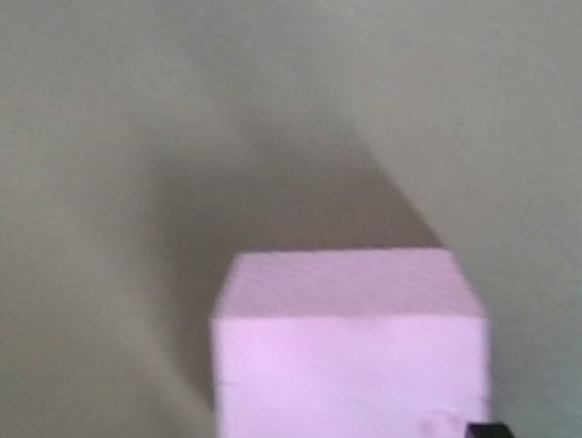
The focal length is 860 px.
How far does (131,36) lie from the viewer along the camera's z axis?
9.40 inches

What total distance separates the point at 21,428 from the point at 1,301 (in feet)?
0.132

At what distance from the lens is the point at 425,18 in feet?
0.770

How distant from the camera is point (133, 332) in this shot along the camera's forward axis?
0.847 ft

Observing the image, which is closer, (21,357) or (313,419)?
(313,419)

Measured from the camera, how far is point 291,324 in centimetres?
19.2

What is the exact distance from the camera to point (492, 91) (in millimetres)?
238

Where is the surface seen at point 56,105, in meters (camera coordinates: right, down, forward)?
(-0.068, -0.033, 0.244)

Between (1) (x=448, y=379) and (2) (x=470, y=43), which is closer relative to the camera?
(1) (x=448, y=379)

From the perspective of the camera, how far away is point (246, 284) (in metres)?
0.219

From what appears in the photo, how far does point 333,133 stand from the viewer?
0.796 feet

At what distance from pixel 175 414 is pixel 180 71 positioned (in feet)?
0.338

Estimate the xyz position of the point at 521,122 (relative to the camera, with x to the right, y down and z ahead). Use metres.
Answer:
(0.064, -0.027, 0.240)

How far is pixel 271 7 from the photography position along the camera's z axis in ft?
0.773

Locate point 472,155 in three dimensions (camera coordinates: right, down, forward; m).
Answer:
(0.051, -0.018, 0.242)

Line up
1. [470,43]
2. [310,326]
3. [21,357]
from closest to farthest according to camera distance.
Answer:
[310,326] < [470,43] < [21,357]

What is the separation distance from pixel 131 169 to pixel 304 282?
65 millimetres

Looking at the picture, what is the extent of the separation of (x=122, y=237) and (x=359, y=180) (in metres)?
0.071

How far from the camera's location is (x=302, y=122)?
0.242 meters

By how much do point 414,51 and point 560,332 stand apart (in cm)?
9.1

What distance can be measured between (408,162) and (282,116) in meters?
0.038

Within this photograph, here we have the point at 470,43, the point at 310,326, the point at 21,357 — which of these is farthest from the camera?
the point at 21,357
